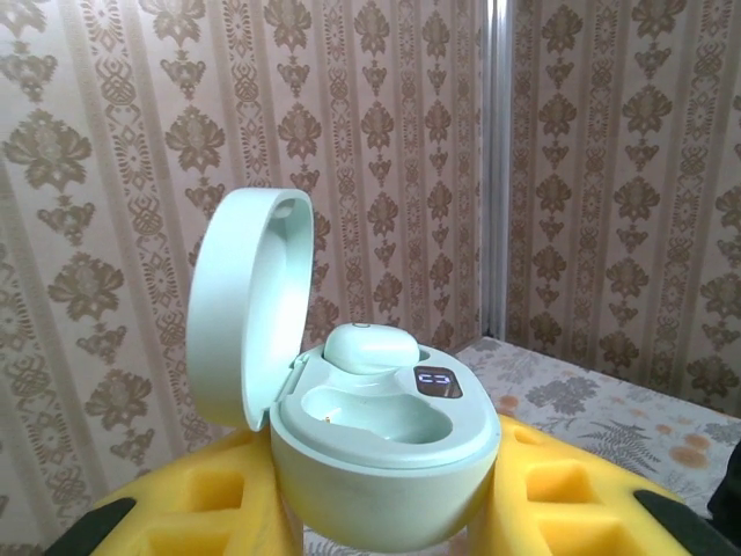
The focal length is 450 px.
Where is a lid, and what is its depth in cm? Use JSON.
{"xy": [248, 306], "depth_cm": 5.8}
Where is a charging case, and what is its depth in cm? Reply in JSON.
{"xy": [384, 456], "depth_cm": 6.1}
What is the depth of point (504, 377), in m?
0.790
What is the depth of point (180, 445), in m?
0.567
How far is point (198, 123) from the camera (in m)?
0.511
